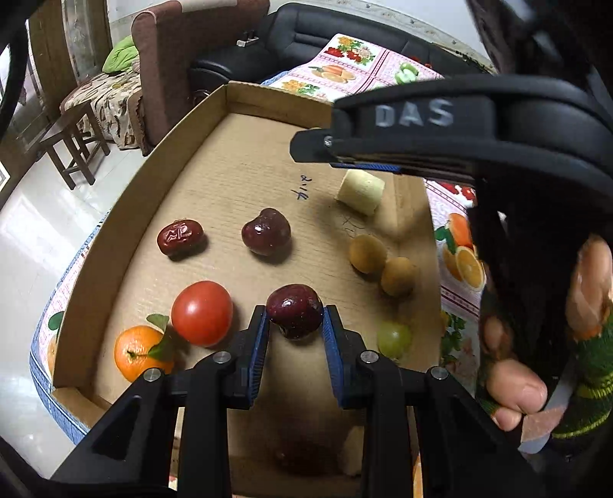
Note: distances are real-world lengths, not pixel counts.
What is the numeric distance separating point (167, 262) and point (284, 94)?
0.627 feet

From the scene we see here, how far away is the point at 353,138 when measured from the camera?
0.062 meters

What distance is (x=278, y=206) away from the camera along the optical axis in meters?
0.175

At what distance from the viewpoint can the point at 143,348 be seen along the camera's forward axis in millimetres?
88

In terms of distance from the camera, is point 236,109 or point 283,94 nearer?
point 283,94

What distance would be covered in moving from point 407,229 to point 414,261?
0.033 meters

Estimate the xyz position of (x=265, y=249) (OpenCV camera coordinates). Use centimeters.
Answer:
(-1.8, -0.1, 14.1)

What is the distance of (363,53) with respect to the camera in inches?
13.39

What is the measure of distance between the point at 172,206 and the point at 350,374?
16.2 centimetres

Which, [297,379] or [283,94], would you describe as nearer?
[297,379]

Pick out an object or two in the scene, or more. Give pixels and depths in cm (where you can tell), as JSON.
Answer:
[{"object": "red date", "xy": [180, 236], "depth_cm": 13.3}, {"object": "tomato", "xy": [202, 313], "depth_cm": 10.5}, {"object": "green grape", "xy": [394, 338], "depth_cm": 12.7}, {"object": "wooden stool", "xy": [73, 146]}, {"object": "dark red cherry", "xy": [295, 315], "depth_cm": 10.9}, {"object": "shallow cardboard tray", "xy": [127, 207], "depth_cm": 12.5}]

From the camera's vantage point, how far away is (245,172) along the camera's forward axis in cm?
18.6

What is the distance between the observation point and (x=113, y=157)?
3.880ft

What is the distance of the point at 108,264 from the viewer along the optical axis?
11.5cm

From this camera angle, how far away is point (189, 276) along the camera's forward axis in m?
0.140

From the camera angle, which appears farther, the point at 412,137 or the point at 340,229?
the point at 340,229

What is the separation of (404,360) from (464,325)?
0.083 meters

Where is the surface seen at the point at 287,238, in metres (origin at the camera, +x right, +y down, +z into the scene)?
(-0.005, -0.008, 0.147)
